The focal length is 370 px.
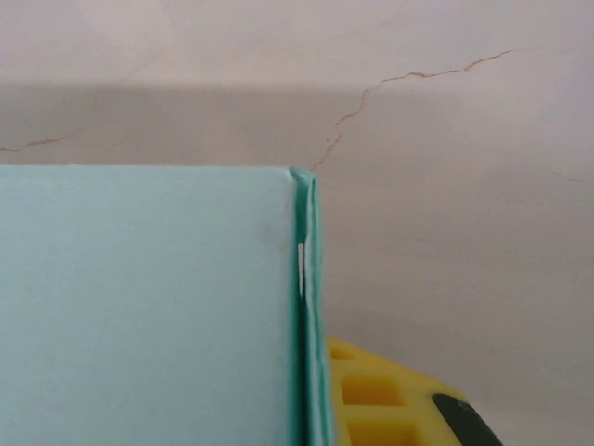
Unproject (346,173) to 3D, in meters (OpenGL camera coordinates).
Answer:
(0.024, 0.023, -0.169)

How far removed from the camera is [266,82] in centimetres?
19.1

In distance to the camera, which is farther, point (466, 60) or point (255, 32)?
point (255, 32)

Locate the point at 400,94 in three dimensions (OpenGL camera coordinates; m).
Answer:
(0.051, 0.062, -0.176)

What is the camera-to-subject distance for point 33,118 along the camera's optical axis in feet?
0.686

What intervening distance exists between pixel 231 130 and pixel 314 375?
0.143 metres

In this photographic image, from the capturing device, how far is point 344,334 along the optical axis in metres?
0.148

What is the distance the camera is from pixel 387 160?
167mm

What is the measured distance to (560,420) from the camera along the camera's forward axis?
12.8 centimetres

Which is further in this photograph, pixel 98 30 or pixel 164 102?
pixel 98 30

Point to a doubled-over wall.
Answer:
[307, 306]

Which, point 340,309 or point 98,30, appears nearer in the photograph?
point 340,309

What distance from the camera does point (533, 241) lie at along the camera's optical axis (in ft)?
0.482

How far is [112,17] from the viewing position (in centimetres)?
22.4

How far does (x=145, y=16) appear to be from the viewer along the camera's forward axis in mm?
219

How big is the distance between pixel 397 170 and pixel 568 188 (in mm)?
70

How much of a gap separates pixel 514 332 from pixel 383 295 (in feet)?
0.165

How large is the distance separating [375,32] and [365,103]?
0.141 feet
